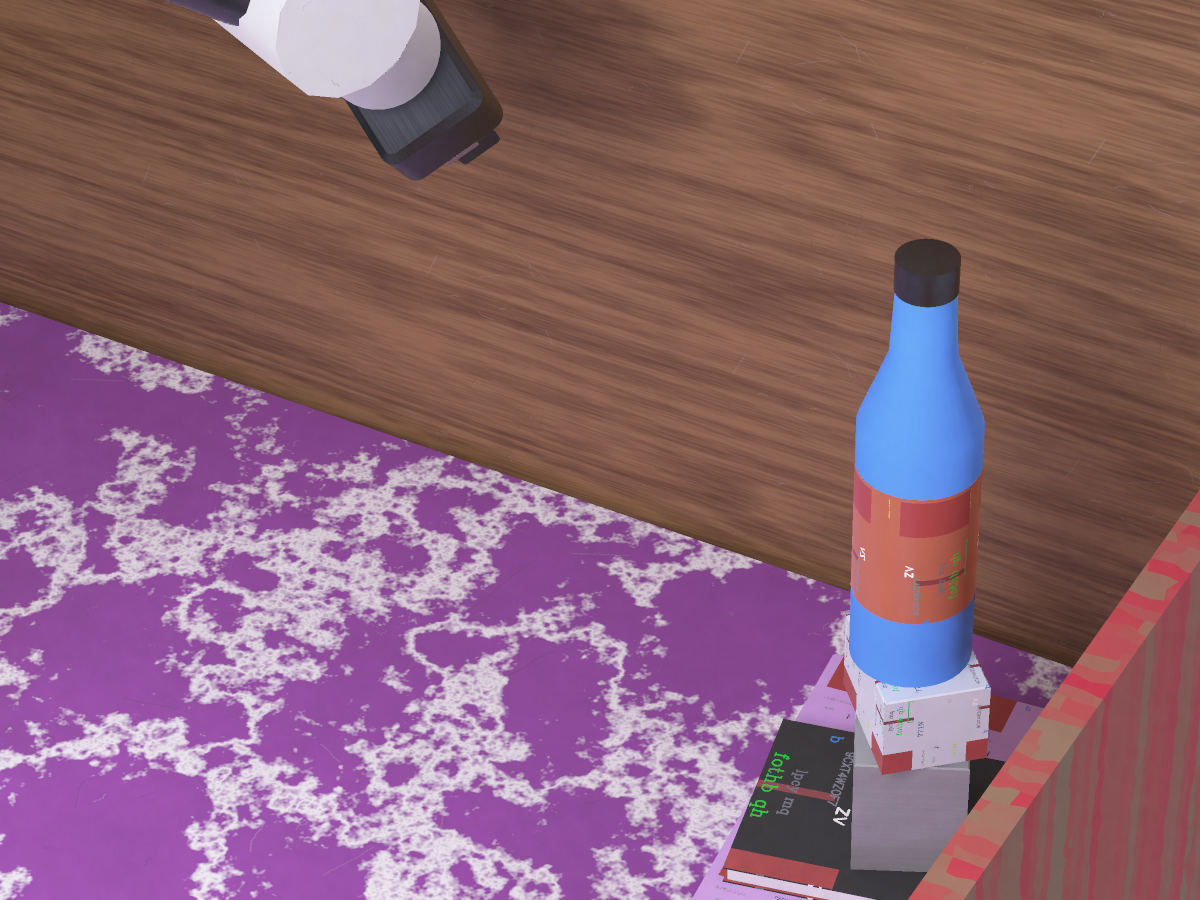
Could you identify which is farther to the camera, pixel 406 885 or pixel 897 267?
pixel 406 885

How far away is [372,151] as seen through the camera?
209.5 cm

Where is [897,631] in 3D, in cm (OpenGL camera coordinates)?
(14.2, -8.7, -179.0)

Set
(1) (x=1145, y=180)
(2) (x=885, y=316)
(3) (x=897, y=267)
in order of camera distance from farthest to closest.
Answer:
(2) (x=885, y=316), (1) (x=1145, y=180), (3) (x=897, y=267)

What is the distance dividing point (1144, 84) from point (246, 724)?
1.930ft

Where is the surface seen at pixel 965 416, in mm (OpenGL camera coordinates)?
(168, 15, -1728)

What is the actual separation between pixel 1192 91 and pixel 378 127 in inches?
15.41

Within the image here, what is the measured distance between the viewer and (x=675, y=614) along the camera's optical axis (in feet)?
6.792

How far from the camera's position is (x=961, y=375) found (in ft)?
5.657

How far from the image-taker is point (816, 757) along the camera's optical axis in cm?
194.6

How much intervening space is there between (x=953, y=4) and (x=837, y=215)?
155 mm

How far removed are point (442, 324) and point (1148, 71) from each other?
50.3 centimetres

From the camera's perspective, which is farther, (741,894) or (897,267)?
(741,894)

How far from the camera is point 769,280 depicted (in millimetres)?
1997

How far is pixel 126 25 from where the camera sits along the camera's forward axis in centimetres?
213.9

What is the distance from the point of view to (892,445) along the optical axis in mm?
1727

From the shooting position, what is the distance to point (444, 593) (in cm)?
208.8
